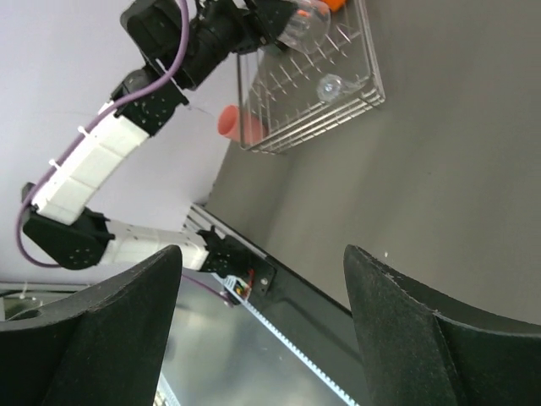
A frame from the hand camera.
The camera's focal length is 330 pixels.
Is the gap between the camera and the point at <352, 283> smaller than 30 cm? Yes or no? Yes.
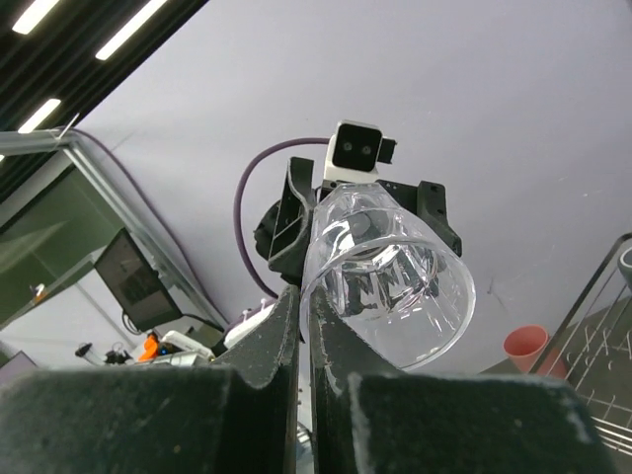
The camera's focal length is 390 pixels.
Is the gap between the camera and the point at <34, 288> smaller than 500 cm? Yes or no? Yes.
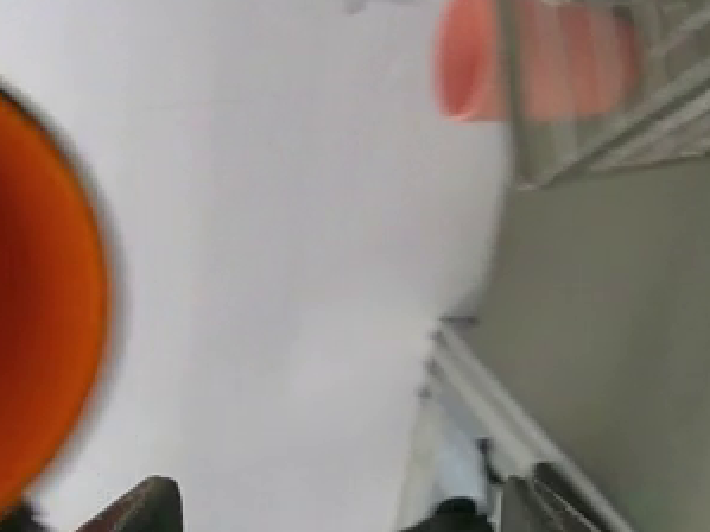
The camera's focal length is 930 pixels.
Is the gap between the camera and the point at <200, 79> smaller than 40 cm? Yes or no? No.
